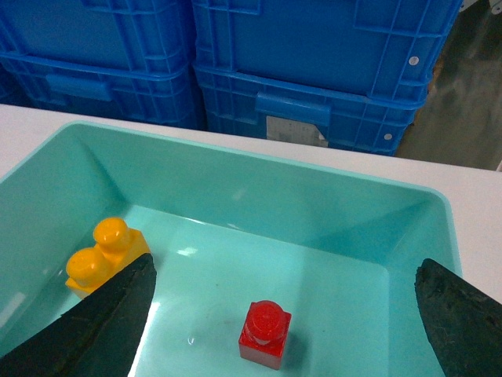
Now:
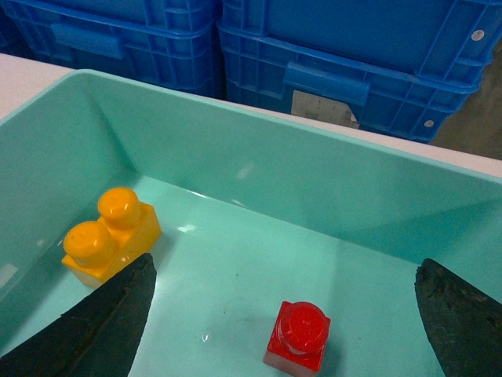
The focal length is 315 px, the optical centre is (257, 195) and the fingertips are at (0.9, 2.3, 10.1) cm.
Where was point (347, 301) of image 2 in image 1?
[313, 299]
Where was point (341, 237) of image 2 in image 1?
[308, 245]
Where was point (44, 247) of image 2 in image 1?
[48, 276]
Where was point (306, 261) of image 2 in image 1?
[276, 268]
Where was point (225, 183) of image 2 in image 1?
[204, 206]
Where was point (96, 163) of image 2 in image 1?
[90, 198]
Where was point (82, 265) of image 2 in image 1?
[83, 285]
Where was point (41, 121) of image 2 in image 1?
[43, 168]
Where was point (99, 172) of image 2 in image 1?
[93, 206]
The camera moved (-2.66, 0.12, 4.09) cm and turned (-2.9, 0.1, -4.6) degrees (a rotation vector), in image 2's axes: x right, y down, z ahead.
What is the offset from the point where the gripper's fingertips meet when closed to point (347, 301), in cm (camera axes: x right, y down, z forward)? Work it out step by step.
In image 1: (313, 299)
Lens distortion: small
Corrected for the turn = (313, 299) rotated by (2.9, -0.1, 4.6) degrees = (304, 286)
Disparity in x = 304 - 347 = -43 px
Pixels from centre = 304 - 257 = 47 px
Depth = (focal length * move right - pixels from centre * move ahead) / disparity = (315 * (-2.66) - 47 * 4.09) / (-43) = (-837.9 - 192.23) / (-43) = -1030.13 / (-43) = 24.0 cm
Right of the camera = (x - centre x) * depth / focal length = (347 - 257) * 24.0 / 315 = 6.9 cm
Down from the camera = (y - centre y) * depth / focal length = (301 - 195) * 24.0 / 315 = 8.1 cm
Offset = (right, down, depth) - fingertips = (6.9, 8.1, 24.0) - (0.9, 2.3, 10.1) = (6.0, 5.8, 13.9) cm
Between the fingers? no
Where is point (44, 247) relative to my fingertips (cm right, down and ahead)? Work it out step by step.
In image 1: (48, 276)
Lens distortion: small
Corrected for the turn = (48, 276) rotated by (2.9, -0.1, 4.6) degrees = (44, 243)
Disparity in y = 243 - 247 = -4 px, too small to triangulate
Estimated depth ≈ 24.7 cm
Right of the camera = (x - centre x) * depth / focal length = (44 - 257) * 24.7 / 315 = -16.7 cm
Down from the camera = (y - centre y) * depth / focal length = (247 - 195) * 24.7 / 315 = 4.1 cm
Offset = (right, down, depth) - fingertips = (-16.7, 4.1, 24.7) - (0.9, 2.3, 10.1) = (-17.6, 1.8, 14.6) cm
Between the fingers? no
